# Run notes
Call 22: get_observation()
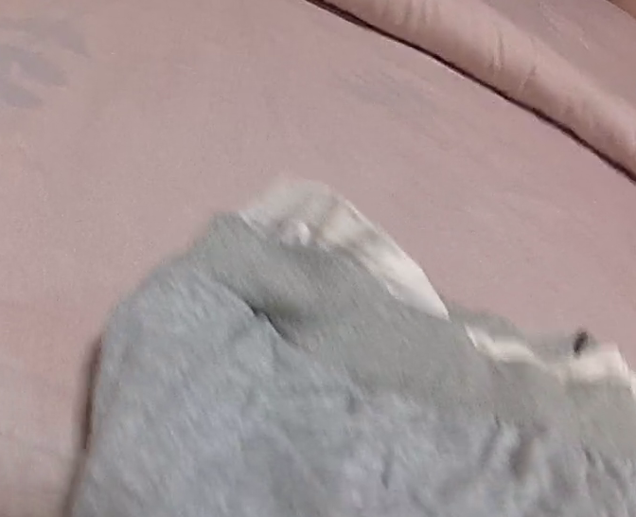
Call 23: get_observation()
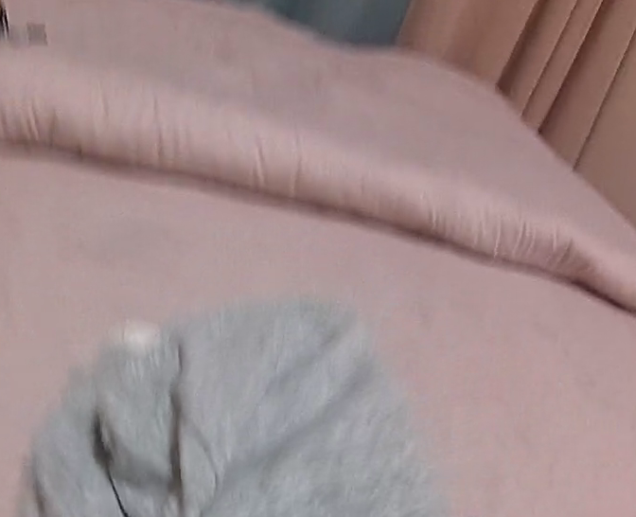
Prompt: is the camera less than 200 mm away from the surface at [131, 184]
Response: no

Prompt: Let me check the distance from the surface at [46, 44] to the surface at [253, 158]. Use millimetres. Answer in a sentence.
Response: Going straight from the surface at [46, 44] to the surface at [253, 158] covers 306 mm.

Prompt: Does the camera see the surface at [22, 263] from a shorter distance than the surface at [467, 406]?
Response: yes

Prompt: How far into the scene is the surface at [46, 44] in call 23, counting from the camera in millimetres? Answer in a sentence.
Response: The surface at [46, 44] in call 23 sits 622 mm from the camera.

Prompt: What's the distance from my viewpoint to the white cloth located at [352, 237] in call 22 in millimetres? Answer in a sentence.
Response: The estimated depth of the white cloth located at [352, 237] in call 22 from the camera is 233 mm.

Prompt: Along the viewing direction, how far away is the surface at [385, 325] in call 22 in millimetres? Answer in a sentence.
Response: The distance between the lens and the surface at [385, 325] in call 22 is 230 mm.

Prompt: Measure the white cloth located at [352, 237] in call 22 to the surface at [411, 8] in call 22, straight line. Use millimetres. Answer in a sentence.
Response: The segment joining the white cloth located at [352, 237] in call 22 and the surface at [411, 8] in call 22 has a length of 395 mm.

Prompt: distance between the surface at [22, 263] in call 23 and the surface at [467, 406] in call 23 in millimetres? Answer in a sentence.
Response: The surface at [22, 263] in call 23 and the surface at [467, 406] in call 23 sit about 357 mm from each other.

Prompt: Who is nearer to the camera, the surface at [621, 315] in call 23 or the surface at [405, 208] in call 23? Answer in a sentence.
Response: For the surface at [621, 315] in call 23 versus the surface at [405, 208] in call 23, closer to the camera is the surface at [405, 208] in call 23.

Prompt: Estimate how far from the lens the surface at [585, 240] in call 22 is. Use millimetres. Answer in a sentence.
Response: The surface at [585, 240] in call 22 is at a depth of 450 mm.

